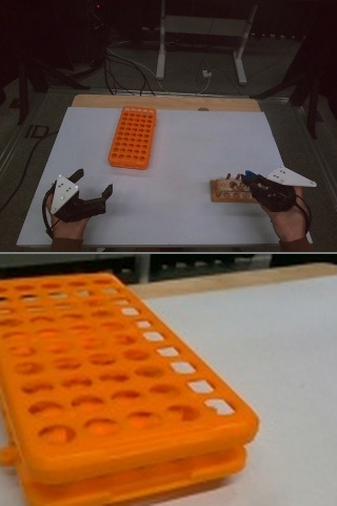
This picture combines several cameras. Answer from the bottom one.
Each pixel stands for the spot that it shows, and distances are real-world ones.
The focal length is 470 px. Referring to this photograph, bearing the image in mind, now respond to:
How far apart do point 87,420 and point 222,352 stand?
21.4 centimetres

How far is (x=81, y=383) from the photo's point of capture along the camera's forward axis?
27.3 centimetres

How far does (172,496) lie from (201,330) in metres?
0.230

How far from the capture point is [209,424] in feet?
0.800

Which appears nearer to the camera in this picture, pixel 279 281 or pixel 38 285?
pixel 38 285

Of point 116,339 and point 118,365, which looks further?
point 116,339

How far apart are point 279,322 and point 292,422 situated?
0.592 feet

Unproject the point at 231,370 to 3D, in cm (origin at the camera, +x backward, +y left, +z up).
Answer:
(-39.8, -5.1, 0.7)

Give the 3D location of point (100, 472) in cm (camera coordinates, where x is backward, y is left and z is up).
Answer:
(-21.8, 3.2, -4.3)

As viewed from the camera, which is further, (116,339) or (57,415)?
(116,339)

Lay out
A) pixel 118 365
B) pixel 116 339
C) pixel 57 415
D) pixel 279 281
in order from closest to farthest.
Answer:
pixel 57 415, pixel 118 365, pixel 116 339, pixel 279 281

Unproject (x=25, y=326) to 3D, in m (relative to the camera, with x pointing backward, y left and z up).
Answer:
(-0.321, 0.099, 0.036)

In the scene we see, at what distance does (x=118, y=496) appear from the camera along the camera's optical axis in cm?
23.4

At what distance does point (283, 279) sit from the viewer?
2.251ft

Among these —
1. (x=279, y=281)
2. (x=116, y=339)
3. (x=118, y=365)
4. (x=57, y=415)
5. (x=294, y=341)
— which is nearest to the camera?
(x=57, y=415)

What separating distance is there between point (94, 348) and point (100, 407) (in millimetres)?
74

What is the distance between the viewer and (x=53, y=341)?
306 mm

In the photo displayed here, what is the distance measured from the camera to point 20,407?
9.41 inches

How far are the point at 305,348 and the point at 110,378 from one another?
23.3 centimetres

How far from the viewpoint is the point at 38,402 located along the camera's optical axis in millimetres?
244

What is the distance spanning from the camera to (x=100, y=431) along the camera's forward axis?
0.767ft

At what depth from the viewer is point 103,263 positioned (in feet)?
7.512
